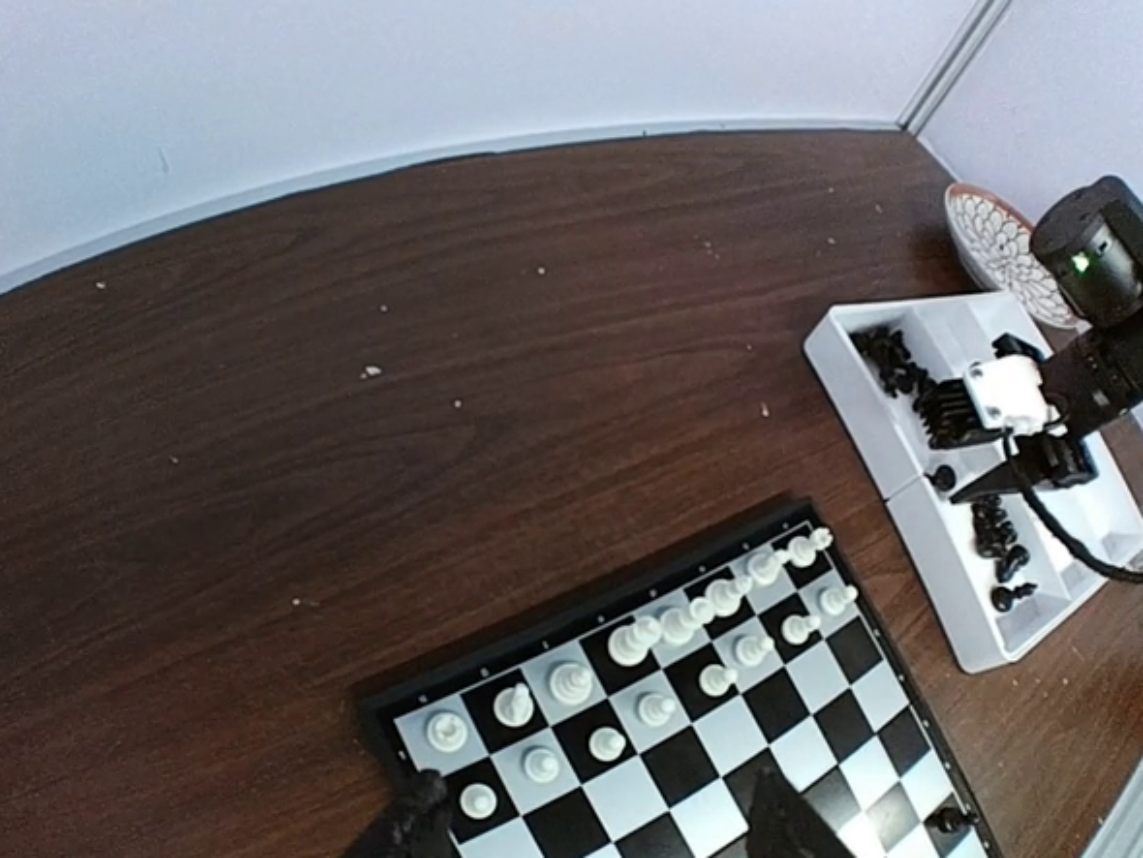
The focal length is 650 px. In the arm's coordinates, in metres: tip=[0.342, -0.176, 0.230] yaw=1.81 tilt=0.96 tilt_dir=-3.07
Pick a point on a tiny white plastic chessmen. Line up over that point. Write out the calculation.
Tiny white plastic chessmen: at (514, 704)
Going straight down, the gripper lands at: (495, 801)
Error right in the picture ≈ 0.004 m
Error up in the picture ≈ 0.042 m
Picture right, in the arm's axes = (cos(yaw), sin(yaw)) = (cos(1.81), sin(1.81)) = (-0.237, 0.972)
Picture up, in the arm's axes = (-sin(yaw), cos(yaw)) = (-0.972, -0.237)
Move = error right × picture right + error up × picture up = 0.004 × (-0.237, 0.972) + 0.042 × (-0.972, -0.237) = (-0.042, -0.006) m
New position = tip + move = (0.342, -0.176) + (-0.042, -0.006) = (0.300, -0.182) m
Distance to move = √((-0.042)² + (-0.006)²) = 0.042 m
Lined up already (within 0.02 m)? 0.042 ≥ 0.02, so no
